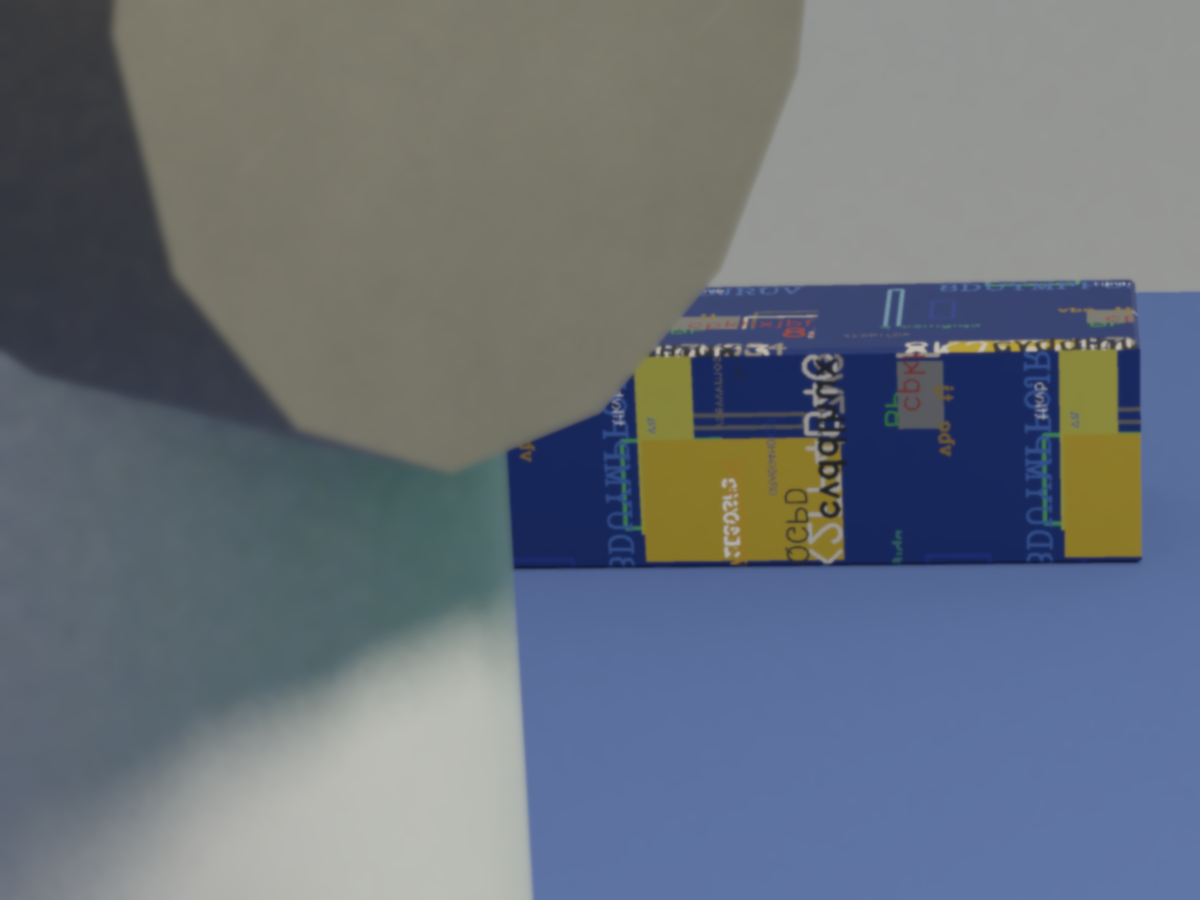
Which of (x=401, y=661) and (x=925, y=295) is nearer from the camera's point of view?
(x=401, y=661)

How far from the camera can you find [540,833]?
0.561 meters

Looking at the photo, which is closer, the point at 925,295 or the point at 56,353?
the point at 56,353

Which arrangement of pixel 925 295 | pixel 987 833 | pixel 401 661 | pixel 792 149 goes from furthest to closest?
1. pixel 792 149
2. pixel 925 295
3. pixel 987 833
4. pixel 401 661

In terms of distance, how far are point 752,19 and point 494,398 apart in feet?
0.149

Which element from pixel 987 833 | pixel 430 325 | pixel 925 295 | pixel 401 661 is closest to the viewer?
pixel 430 325

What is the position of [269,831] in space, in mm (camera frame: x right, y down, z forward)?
(-29, 33, 354)

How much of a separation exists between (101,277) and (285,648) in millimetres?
49

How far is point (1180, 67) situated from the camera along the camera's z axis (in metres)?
3.848

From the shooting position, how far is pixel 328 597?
35.1 cm

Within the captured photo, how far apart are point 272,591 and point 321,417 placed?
3.0cm

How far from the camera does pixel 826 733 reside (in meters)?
0.591

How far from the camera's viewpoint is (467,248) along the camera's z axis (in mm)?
334

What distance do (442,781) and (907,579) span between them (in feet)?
0.961

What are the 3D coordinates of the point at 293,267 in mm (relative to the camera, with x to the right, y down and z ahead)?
(-24, -14, 317)

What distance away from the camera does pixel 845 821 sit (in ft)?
1.837

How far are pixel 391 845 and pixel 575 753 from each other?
22.8 centimetres

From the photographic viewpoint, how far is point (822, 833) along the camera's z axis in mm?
557

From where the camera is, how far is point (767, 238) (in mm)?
3329

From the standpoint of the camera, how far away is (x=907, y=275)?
3.202 meters

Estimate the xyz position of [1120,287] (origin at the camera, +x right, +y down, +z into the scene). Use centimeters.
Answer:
(8.6, -2.7, 67.3)

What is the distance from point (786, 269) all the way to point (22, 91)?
293.7cm

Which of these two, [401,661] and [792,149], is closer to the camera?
[401,661]
